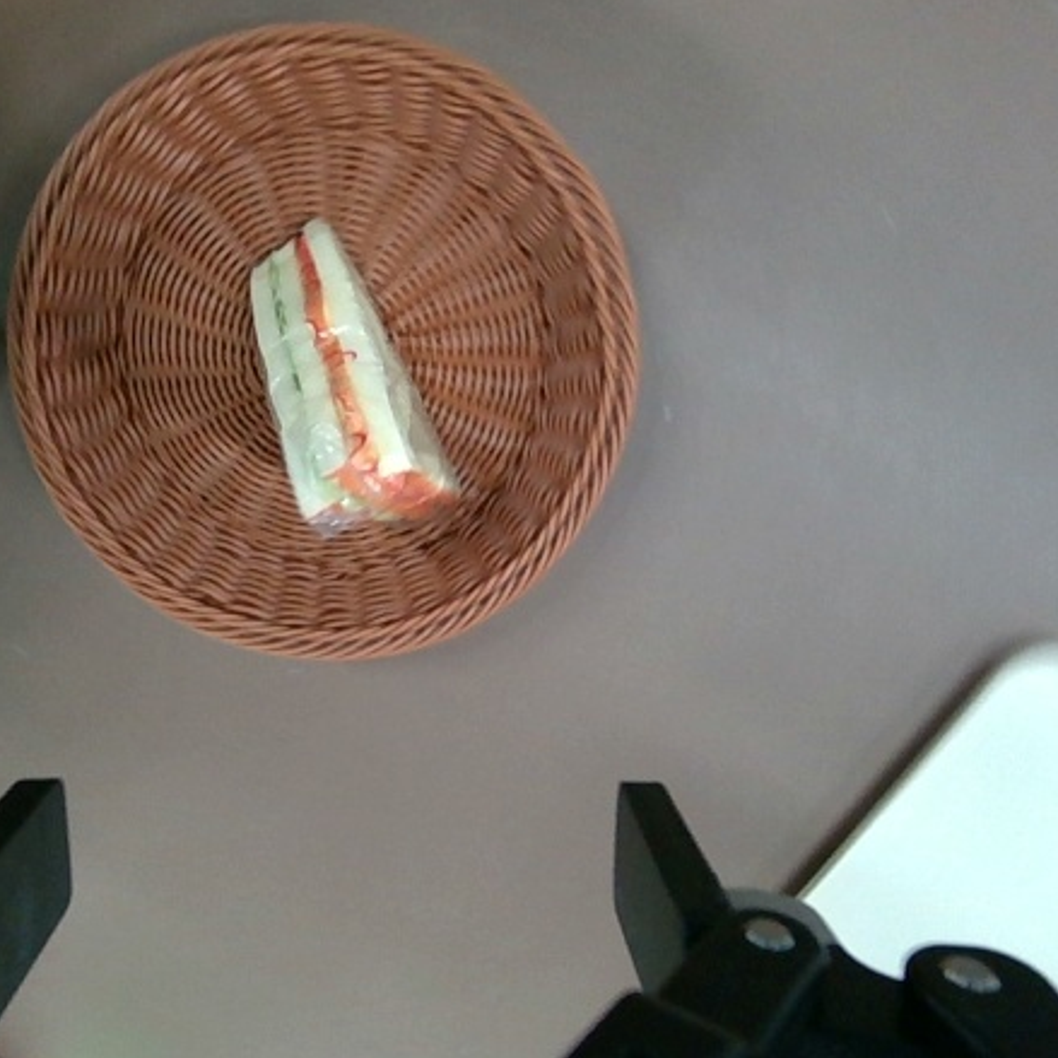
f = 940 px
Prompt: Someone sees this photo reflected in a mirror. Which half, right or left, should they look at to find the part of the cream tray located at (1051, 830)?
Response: Left

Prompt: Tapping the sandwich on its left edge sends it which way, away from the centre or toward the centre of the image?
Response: Toward the centre

